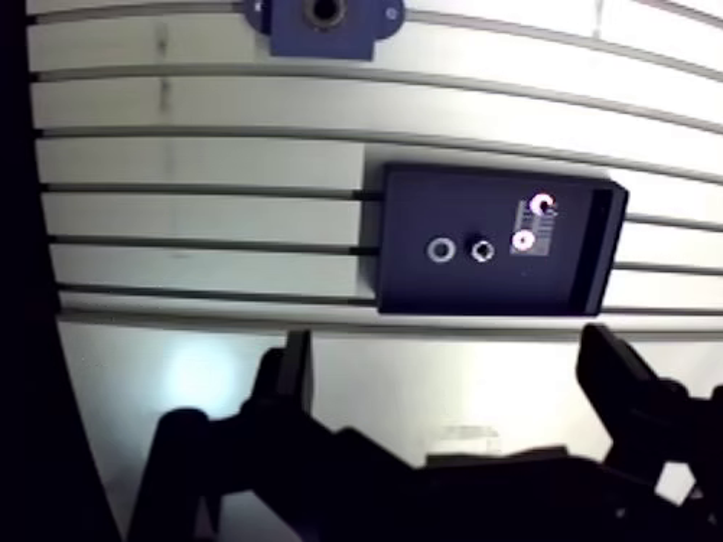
- the spot at 644,139 observed depth (cm): 43.9
- the spot at 91,267 observed depth (cm): 46.6
- the spot at 189,348 observed depth (cm): 49.7
- the spot at 58,283 observed depth (cm): 47.3
- the spot at 279,366 observed depth (cm): 14.2
- the spot at 399,202 observed depth (cm): 45.0
- depth of the spot at 201,402 (cm): 52.7
- 3D dist the spot at 279,366 to the spot at 189,348 (cm): 38.4
